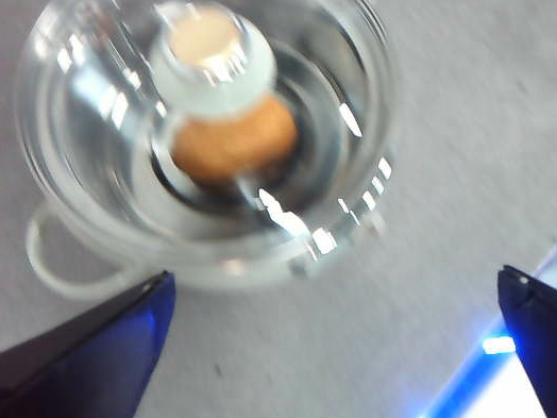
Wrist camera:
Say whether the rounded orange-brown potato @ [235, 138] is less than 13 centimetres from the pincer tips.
No.
